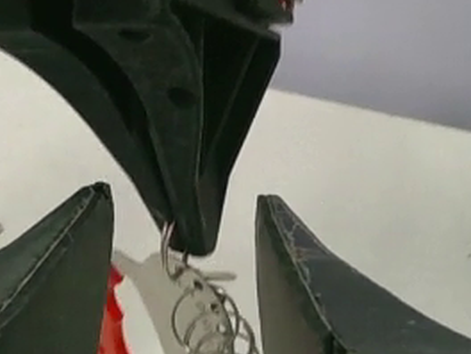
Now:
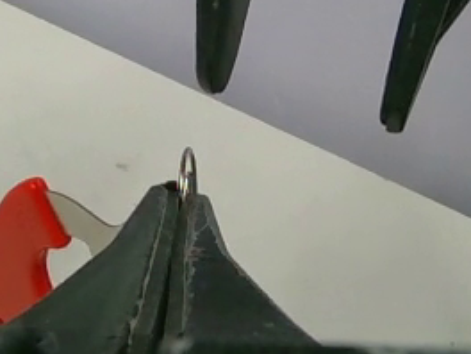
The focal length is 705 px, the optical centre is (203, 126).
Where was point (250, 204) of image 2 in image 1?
[265, 169]
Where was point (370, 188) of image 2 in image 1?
[376, 128]
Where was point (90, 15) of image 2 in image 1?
hidden
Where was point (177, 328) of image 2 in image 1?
on the gripper
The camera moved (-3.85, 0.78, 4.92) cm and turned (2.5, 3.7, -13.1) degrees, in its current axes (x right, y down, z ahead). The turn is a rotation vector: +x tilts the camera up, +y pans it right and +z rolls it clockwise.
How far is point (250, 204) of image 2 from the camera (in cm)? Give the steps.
In image 1: (265, 169)
Lens distortion: small
Corrected for the turn = (265, 169) rotated by (-2.5, -3.7, 13.1) degrees = (205, 207)
Shift in x = 205 - 250 = -45 px
Pixels from centre = 205 - 203 = 2 px
Depth = (focal length · move right - pixels from centre · move ahead) / shift = (705 · (-3.85) - 2 · 4.92) / (-45) = (-2714.25 - 9.84) / (-45) = -2724.09 / (-45) = 60.5 cm
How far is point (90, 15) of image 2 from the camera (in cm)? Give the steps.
In image 1: hidden, so can't triangulate
Estimated depth ≈ 84.7 cm
